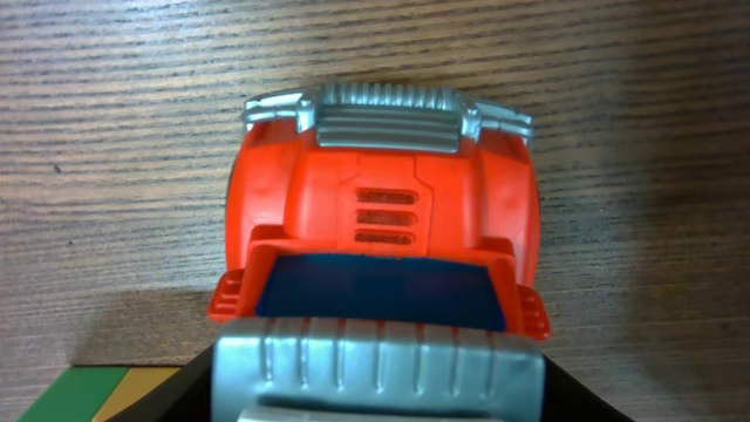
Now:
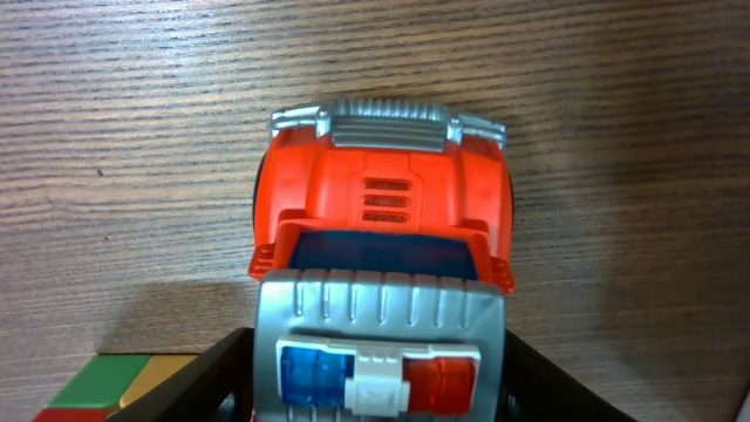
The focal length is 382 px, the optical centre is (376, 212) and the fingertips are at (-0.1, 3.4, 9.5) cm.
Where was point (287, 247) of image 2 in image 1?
[258, 278]
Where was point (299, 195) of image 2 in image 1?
[276, 207]
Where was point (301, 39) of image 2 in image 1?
[286, 10]
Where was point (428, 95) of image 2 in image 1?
[437, 78]
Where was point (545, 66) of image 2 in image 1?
[578, 43]
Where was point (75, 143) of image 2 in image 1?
[25, 135]
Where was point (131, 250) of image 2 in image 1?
[100, 255]
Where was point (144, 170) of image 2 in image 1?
[108, 166]
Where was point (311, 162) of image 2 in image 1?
[290, 166]
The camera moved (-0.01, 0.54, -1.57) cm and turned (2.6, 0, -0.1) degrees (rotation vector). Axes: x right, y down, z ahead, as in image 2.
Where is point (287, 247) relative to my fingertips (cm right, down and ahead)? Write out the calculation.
In image 1: (258, 278)
Lens distortion: small
Corrected for the turn = (258, 278) rotated by (-2.6, 0, 0.1) degrees = (257, 296)
Parallax in y = 296 - 247 = 49 px
Pixels from centre = 296 - 212 = 84 px
Depth = (focal length * move down - pixels from centre * move ahead) / parallax = (382 * 0.54 - 84 * (-1.57)) / 49 = (206.28 - (-131.88)) / 49 = 338.16 / 49 = 6.9 cm
Right of the camera = (x - centre x) * depth / focal length = (287 - 376) * 6.9 / 382 = -1.6 cm
Down from the camera = (y - centre y) * depth / focal length = (247 - 212) * 6.9 / 382 = 0.6 cm
Offset = (right, down, depth) - fingertips = (-1.6, 0.6, 6.9) - (-0.1, 3.4, 9.5) = (-1.5, -2.8, -2.6) cm
Between the fingers? no
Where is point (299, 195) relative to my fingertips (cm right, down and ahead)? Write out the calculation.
In image 1: (276, 207)
Lens distortion: small
Corrected for the turn = (276, 207) rotated by (-2.6, 0, 0.1) degrees = (276, 224)
Parallax in y = 224 - 195 = 29 px
Pixels from centre = 224 - 212 = 12 px
Depth = (focal length * move down - pixels from centre * move ahead) / parallax = (382 * 0.54 - 12 * (-1.57)) / 29 = (206.28 - (-18.84)) / 29 = 225.12 / 29 = 7.8 cm
Right of the camera = (x - centre x) * depth / focal length = (299 - 376) * 7.8 / 382 = -1.6 cm
Down from the camera = (y - centre y) * depth / focal length = (195 - 212) * 7.8 / 382 = -0.3 cm
Offset = (right, down, depth) - fingertips = (-1.6, -0.3, 7.8) - (-0.1, 3.4, 9.5) = (-1.5, -3.7, -1.7) cm
Between the fingers? no
